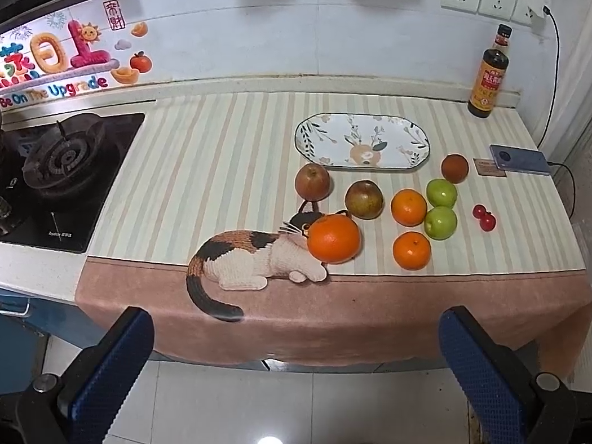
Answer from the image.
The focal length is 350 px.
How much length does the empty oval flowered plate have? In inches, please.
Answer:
It's about 11.1 inches long.
